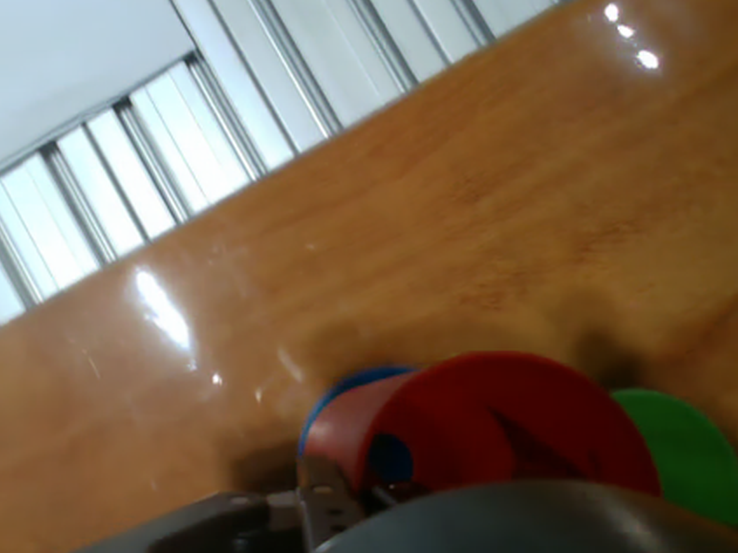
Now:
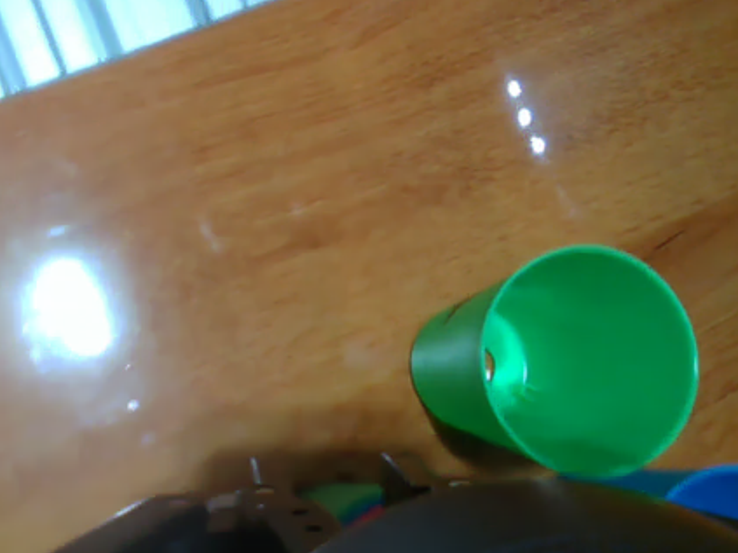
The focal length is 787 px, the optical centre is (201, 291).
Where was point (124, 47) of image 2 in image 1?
[194, 210]
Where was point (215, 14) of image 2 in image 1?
[269, 166]
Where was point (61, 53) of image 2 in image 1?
[142, 222]
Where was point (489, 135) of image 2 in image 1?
[538, 239]
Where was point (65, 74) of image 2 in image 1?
[148, 239]
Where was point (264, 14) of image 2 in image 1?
[314, 159]
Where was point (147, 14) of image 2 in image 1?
[209, 177]
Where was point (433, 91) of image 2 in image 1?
[479, 205]
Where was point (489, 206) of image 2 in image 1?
[544, 306]
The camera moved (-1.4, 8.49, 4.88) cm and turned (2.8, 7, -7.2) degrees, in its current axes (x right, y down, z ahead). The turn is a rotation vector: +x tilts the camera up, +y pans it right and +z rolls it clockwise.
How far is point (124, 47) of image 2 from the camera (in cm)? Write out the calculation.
Match in image 1: (194, 210)
Lens distortion: small
With the camera's turn undone = (194, 210) rotated by (-2.8, -7, 7.2) degrees = (106, 242)
Shift in y = 242 - 47 = 195 px
Pixels from centre = 242 - 291 = -49 px
Depth = (focal length * move down - pixels from centre * move ahead) / shift = (787 * 8.49 - (-49) * 4.88) / 195 = (6681.63 - (-239.12)) / 195 = 6920.75 / 195 = 35.5 cm
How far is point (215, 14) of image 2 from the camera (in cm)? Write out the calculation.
Match in image 1: (269, 166)
Lens distortion: small
With the camera's turn undone = (269, 166) rotated by (-2.8, -7, 7.2) degrees = (185, 209)
Shift in y = 209 - 14 = 195 px
Pixels from centre = 209 - 291 = -82 px
Depth = (focal length * move down - pixels from centre * move ahead) / shift = (787 * 8.49 - (-82) * 4.88) / 195 = (6681.63 - (-400.16)) / 195 = 7081.79 / 195 = 36.3 cm
